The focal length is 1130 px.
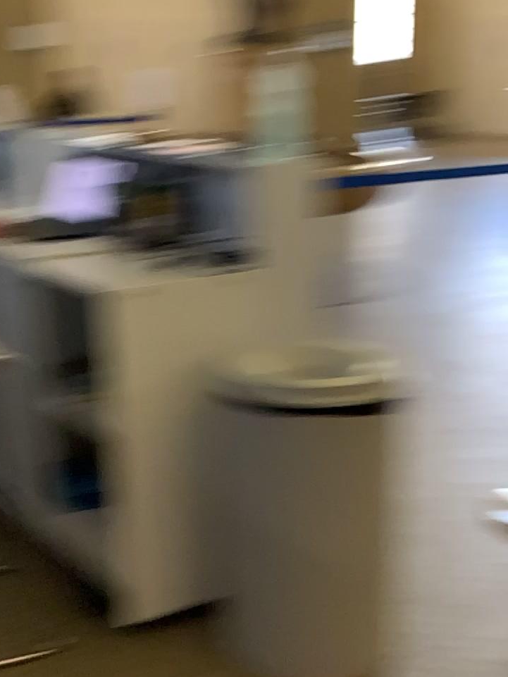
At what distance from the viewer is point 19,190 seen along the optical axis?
4.27 m

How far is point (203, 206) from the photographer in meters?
3.51

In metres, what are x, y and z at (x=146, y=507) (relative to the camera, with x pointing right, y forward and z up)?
(-0.27, 2.83, -0.42)

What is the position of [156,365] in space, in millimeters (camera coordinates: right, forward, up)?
(-241, 2785, -66)

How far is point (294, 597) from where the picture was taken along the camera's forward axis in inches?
105

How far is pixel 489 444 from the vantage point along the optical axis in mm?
4221

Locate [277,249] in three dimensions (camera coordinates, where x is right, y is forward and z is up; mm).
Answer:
(64, 3030, 240)

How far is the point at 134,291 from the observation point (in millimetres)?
2797

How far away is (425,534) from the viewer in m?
3.51

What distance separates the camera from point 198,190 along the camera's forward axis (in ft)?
11.7

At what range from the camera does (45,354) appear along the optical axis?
131 inches

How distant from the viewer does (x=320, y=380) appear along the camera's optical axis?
266cm
